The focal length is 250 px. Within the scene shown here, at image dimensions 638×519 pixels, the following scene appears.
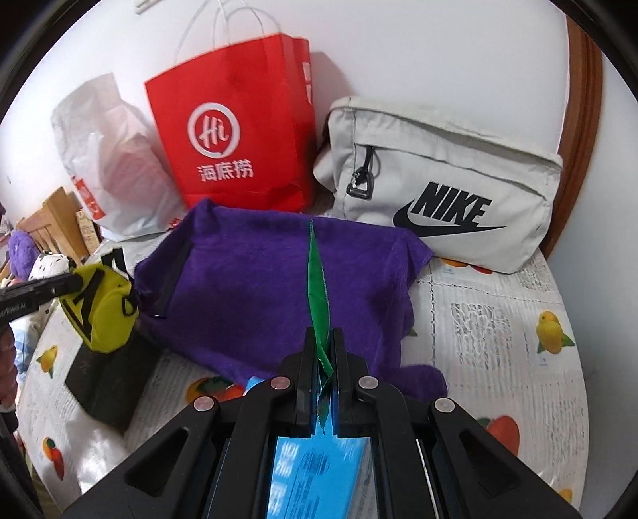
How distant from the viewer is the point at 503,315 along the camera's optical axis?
0.23m

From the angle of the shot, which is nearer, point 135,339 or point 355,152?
point 135,339

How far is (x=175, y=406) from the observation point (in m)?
0.19

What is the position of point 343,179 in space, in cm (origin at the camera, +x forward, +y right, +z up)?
(29.6, 2.5, 11.7)

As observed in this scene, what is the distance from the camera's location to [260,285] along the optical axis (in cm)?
28.2

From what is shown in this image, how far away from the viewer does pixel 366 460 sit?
0.15m

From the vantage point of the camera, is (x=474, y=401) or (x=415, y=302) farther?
(x=415, y=302)

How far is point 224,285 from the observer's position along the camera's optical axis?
0.28m

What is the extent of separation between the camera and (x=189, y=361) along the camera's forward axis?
0.725 feet

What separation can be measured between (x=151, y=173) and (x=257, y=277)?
284mm

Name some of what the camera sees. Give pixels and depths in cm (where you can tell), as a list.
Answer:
- blue packet (315, 467): 11.1 cm
- purple cloth (259, 279): 28.9 cm
- grey Nike bag (438, 187): 24.1 cm
- red paper bag (235, 139): 28.0 cm
- thin green packet (318, 287)
- wooden chair (60, 227)

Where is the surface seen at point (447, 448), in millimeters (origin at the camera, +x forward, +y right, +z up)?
(43, 30, -43)

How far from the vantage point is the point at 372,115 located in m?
0.24

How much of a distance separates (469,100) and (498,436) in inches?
18.05

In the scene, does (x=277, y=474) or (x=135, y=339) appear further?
(x=135, y=339)

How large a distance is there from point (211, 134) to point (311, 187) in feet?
0.57

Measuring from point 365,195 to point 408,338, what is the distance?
167 millimetres

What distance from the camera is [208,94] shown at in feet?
0.76
